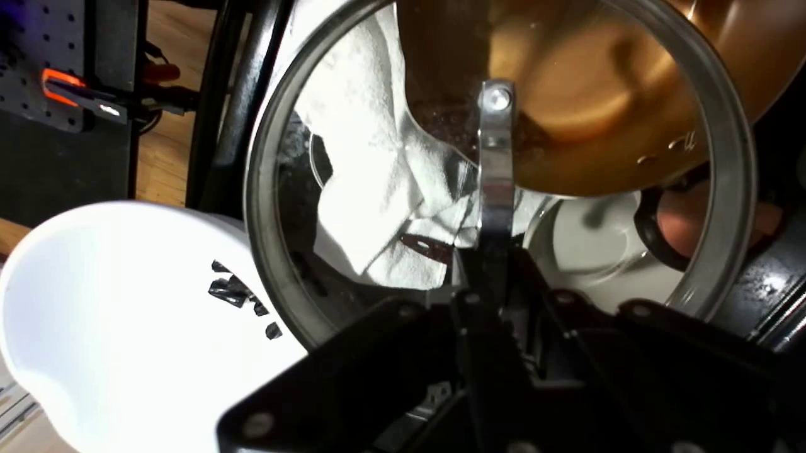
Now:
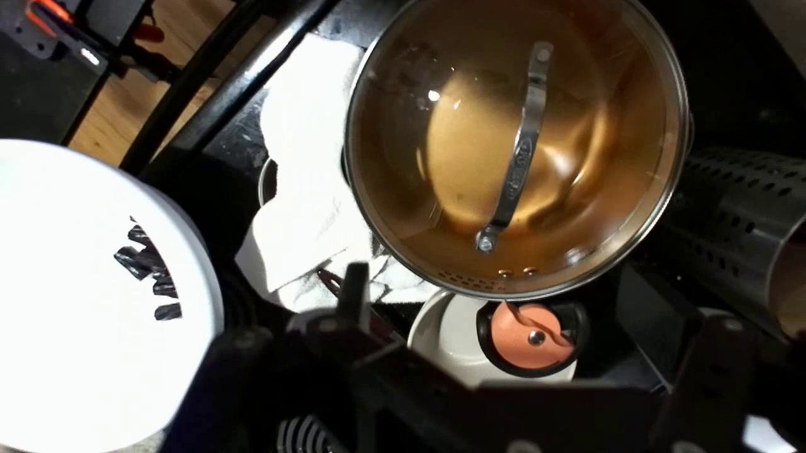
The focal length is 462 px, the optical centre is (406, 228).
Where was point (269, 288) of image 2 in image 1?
[357, 270]
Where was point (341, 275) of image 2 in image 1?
[426, 235]
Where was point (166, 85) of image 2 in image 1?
[193, 113]
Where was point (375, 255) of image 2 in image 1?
[455, 200]
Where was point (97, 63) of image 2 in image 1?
[118, 113]
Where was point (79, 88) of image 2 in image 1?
[117, 146]
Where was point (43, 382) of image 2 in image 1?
[191, 427]
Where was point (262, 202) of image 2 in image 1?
[321, 183]
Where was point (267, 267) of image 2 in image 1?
[346, 251]
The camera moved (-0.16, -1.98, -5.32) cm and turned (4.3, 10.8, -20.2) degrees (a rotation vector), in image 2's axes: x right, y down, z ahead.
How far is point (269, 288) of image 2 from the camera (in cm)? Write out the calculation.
Match in image 1: (357, 270)
Lens distortion: small
With the camera's turn undone = (357, 270) rotated by (-4.3, -10.8, 20.2) degrees = (248, 271)
Parallax in x = 248 - 269 = -21 px
Pixels from centre = 248 - 406 = -158 px
Depth = (focal length * move right - pixels from centre * move ahead) / parallax = (462 * (-0.16) - (-158) * (-5.32)) / (-21) = (-73.92 - 840.56) / (-21) = -914.48 / (-21) = 43.5 cm
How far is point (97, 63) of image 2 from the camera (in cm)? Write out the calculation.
Match in image 1: (118, 113)
Lens distortion: small
With the camera's turn undone = (118, 113) rotated by (-4.3, -10.8, 20.2) degrees = (53, 17)
Parallax in y = 17 - 63 = -46 px
Pixels from centre = 17 - 228 = -211 px
Depth = (focal length * move down - pixels from centre * move ahead) / parallax = (462 * (-1.98) - (-211) * (-5.32)) / (-46) = (-914.76 - 1122.52) / (-46) = -2037.28 / (-46) = 44.3 cm
